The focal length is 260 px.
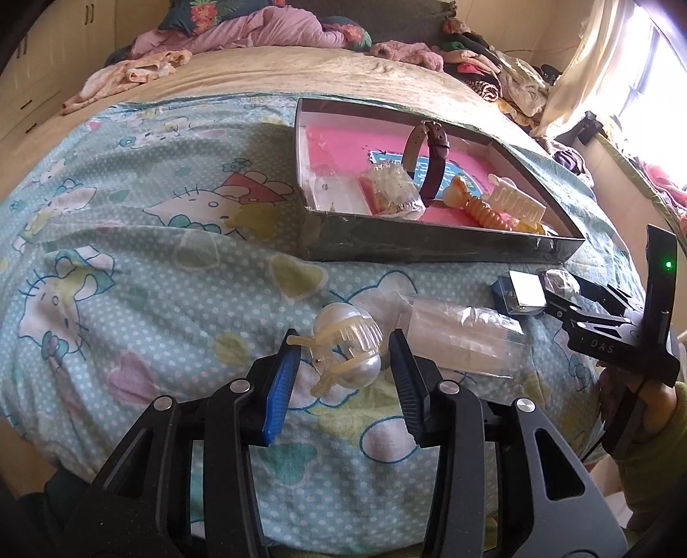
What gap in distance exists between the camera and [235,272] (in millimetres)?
144

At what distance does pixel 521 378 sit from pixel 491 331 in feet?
0.164

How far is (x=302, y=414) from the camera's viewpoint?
116mm

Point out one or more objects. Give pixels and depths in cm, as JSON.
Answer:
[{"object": "bedspread", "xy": [172, 266], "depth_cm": 13.8}]

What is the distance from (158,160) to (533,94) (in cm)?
195.5

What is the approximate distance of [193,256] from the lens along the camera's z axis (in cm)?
14.1

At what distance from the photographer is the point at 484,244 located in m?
0.170

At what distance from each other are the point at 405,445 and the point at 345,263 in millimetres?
111

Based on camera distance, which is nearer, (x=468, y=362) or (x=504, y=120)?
(x=468, y=362)

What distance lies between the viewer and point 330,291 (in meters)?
0.148

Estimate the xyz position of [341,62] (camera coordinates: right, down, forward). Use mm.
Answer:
(-4, -738, 704)

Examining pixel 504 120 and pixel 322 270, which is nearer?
pixel 322 270

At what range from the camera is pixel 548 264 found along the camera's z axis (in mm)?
225

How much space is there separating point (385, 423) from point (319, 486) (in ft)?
0.157

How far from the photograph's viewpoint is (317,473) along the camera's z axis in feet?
0.334

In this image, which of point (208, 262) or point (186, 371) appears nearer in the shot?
point (186, 371)

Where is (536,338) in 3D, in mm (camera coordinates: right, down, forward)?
(157, 53, 167)

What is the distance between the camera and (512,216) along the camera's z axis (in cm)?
22.6
